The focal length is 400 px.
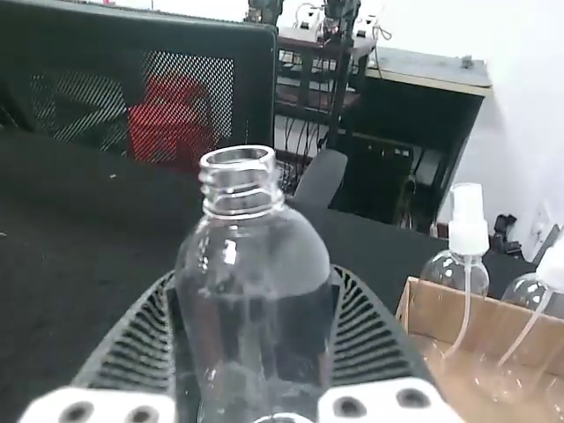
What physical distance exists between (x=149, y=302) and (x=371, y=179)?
1.682 metres

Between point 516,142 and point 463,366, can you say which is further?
point 516,142

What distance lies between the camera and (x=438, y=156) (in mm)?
1703

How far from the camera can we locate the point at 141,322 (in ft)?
0.328

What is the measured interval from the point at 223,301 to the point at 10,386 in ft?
1.081

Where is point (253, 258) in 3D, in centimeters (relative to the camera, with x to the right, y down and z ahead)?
(-0.9, 1.2, 10.3)

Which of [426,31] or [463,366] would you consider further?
[426,31]

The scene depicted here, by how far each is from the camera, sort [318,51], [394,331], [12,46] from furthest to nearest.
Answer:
1. [318,51]
2. [12,46]
3. [394,331]

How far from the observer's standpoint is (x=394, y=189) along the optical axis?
1.728 m

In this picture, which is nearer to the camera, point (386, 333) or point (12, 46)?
point (386, 333)

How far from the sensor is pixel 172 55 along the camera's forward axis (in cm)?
67.0

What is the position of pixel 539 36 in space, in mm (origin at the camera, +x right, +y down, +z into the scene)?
(841, -588, 1331)

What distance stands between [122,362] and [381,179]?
169.7cm

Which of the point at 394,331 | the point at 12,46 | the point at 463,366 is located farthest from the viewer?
the point at 12,46

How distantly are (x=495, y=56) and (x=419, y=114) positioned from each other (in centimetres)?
33.1

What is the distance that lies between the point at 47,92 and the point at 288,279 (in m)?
0.831

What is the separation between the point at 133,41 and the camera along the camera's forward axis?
66.5 centimetres

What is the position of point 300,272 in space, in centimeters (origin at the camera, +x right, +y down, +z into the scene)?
(0.3, 1.6, 10.7)

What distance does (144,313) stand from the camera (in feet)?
0.338

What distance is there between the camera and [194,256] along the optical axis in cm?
10.7

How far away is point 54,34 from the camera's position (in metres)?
0.682

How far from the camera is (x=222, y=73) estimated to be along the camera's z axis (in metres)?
0.677

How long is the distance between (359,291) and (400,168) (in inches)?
64.22
